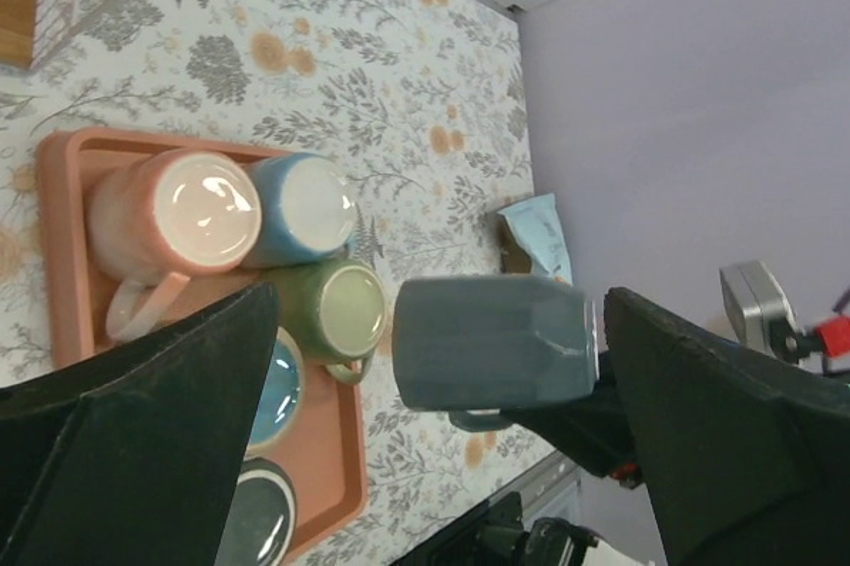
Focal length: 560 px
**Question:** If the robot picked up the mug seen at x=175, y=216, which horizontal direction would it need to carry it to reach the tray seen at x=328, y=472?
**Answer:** right

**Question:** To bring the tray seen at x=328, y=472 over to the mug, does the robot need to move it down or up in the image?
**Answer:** up

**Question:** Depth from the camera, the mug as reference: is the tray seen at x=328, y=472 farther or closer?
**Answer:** farther

